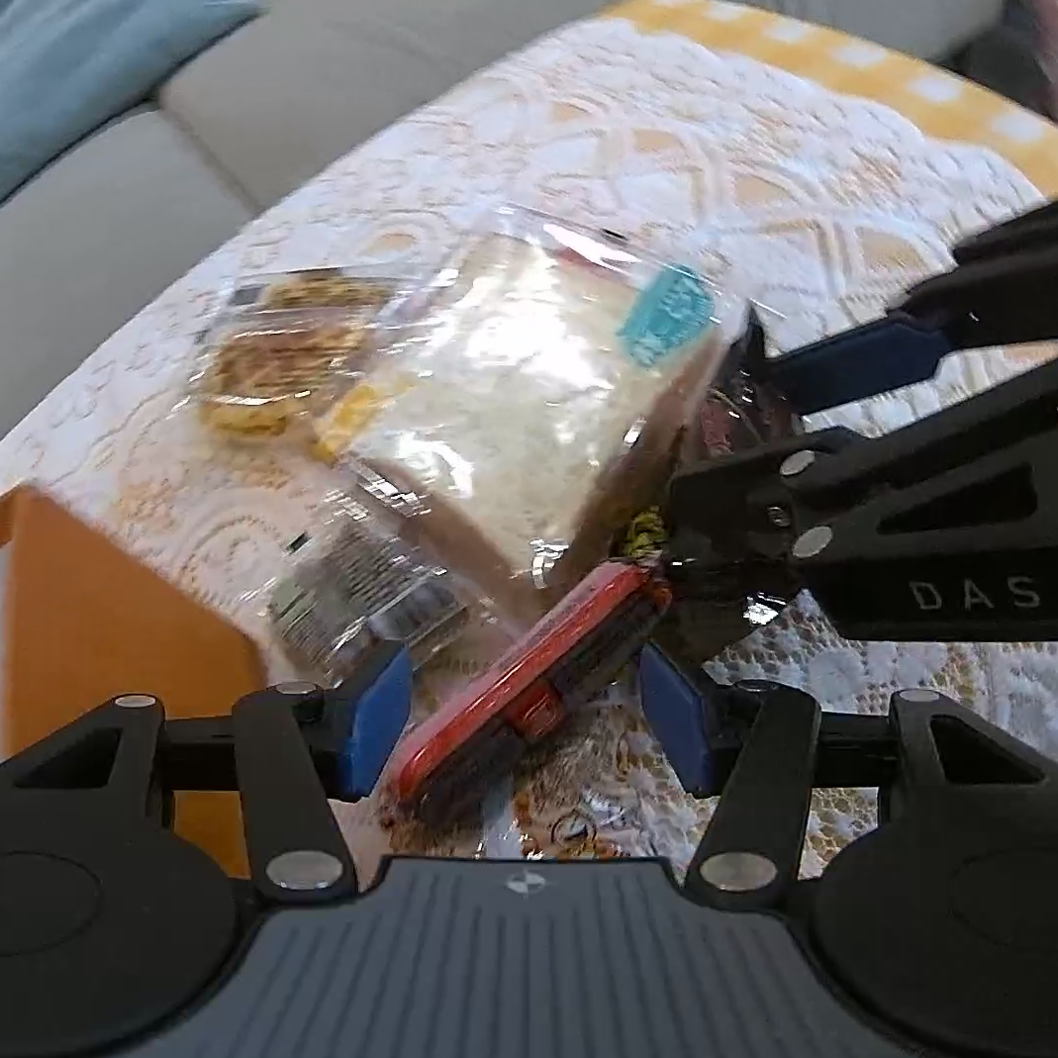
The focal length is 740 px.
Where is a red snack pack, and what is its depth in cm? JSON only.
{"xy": [472, 741], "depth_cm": 16.7}
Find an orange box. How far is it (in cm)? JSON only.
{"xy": [22, 621], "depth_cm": 13.9}
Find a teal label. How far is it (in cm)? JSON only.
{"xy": [670, 312], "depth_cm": 23.4}
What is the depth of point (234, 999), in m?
0.04
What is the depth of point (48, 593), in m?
0.15
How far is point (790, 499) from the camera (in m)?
0.12
